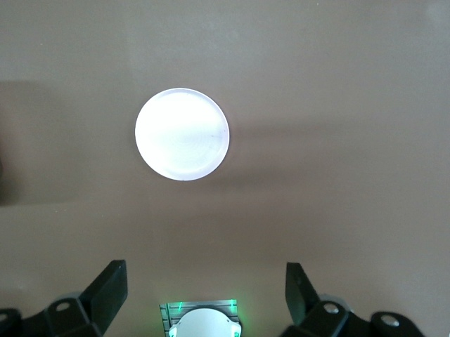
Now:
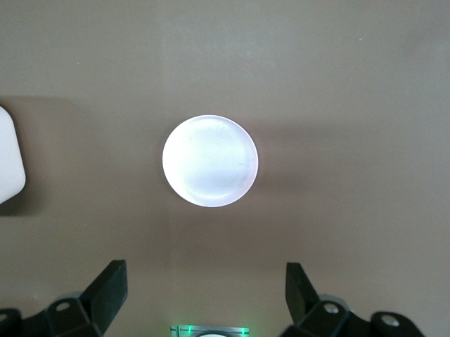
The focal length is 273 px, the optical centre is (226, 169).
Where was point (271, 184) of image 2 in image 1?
[245, 153]
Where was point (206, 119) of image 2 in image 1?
[175, 92]
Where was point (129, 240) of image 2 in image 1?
[110, 222]
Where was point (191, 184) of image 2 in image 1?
[166, 160]
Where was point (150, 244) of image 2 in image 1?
[132, 224]
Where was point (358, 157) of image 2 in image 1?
[326, 121]
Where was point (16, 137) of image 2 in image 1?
out of view
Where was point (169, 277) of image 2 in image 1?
[154, 256]
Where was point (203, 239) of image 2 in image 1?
[183, 214]
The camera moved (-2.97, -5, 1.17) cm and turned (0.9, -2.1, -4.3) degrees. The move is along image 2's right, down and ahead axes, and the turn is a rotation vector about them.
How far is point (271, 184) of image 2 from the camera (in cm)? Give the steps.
Match in image 1: (245, 153)
Lens distortion: small
Without the rotation = (245, 153) rotated by (-0.9, 2.1, 4.3) degrees = (256, 159)
Shift in y = 159 - 184 = -25 px
Pixels from centre = 159 - 169 = -10 px
Depth = (focal length * move down - pixels from centre * move ahead) / shift = (273 * (-5) - (-10) * 1.17) / (-25) = (-1365 - (-11.7)) / (-25) = -1353.3 / (-25) = 54.1 cm
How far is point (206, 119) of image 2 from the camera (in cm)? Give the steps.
Match in image 1: (175, 92)
Lens distortion: small
Without the rotation = (175, 92) rotated by (-0.9, 2.1, 4.3) degrees = (191, 94)
Shift in y = 94 - 119 = -25 px
Pixels from centre = 94 - 169 = -75 px
Depth = (focal length * move down - pixels from centre * move ahead) / shift = (273 * (-5) - (-75) * 1.17) / (-25) = (-1365 - (-87.75)) / (-25) = -1277.25 / (-25) = 51.1 cm
